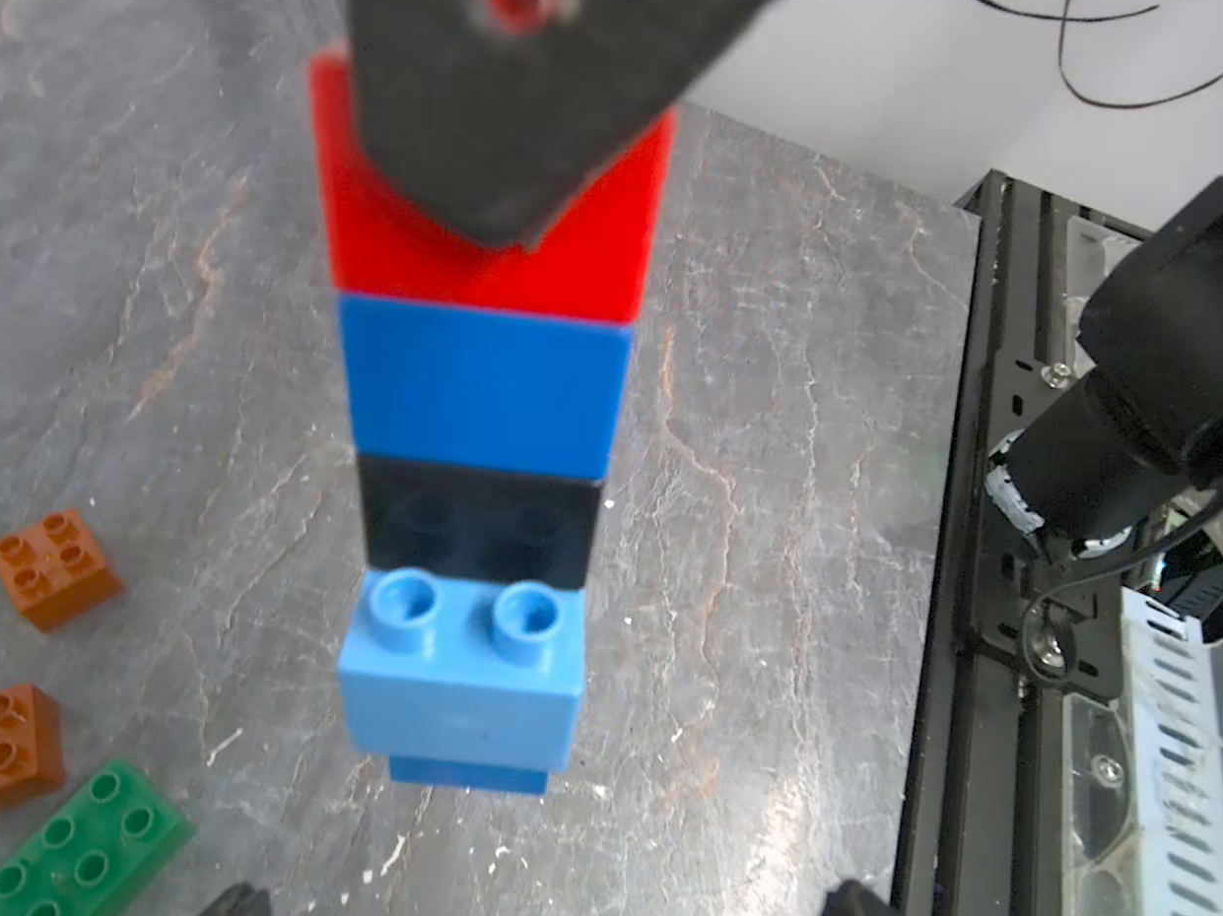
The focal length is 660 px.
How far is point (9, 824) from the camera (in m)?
0.23
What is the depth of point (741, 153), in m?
0.49
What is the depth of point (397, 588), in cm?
8.8
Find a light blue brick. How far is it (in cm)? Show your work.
Location: (464, 656)
Opposite edges: (340, 656), (584, 682)
Apparent span = √((584 - 340)² + (682 - 656)²) = 245 px
Real span ≈ 3.1 cm
Distance = focal length × real span / apparent span = 660 × 3.1 / 245 = 8.4 cm
